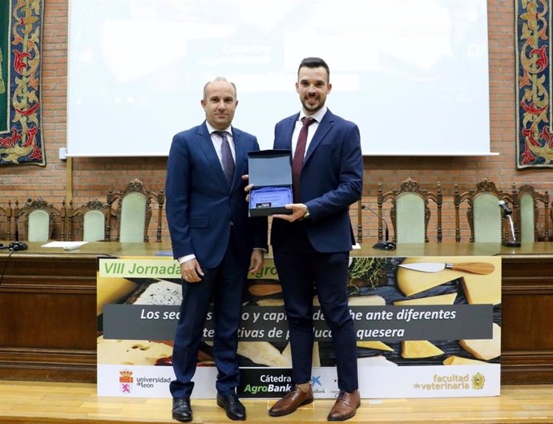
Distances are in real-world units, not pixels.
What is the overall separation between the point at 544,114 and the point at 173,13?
386 centimetres

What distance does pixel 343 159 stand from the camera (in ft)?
7.84

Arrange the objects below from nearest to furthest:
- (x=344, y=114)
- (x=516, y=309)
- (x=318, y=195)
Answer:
(x=318, y=195)
(x=516, y=309)
(x=344, y=114)

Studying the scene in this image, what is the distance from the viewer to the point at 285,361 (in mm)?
2703

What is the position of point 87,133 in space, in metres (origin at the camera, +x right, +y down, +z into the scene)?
(-1.90, -0.79, 5.36)

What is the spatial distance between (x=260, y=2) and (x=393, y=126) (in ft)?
5.84

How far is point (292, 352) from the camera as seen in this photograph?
8.32 ft

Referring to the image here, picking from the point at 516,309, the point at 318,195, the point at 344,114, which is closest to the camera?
the point at 318,195

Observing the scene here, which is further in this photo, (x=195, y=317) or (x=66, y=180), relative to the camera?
(x=66, y=180)

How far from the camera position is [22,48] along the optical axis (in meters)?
5.50

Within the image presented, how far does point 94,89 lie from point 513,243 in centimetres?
413

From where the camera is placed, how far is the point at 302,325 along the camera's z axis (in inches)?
98.2

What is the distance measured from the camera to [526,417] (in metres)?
2.49

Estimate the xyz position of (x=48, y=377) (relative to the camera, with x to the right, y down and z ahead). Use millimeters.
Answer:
(-1252, 907, 2924)

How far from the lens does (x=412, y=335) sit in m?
2.71

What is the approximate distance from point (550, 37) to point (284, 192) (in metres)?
4.41

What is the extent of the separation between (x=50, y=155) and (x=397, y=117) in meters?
3.63

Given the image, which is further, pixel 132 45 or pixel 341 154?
pixel 132 45

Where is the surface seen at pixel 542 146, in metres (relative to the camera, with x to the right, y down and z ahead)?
(2.72, -0.67, 5.45)

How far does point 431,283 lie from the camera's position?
2.71m

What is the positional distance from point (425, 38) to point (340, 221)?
3.45 metres

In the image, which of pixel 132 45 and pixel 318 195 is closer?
pixel 318 195

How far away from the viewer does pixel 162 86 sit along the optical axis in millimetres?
5277
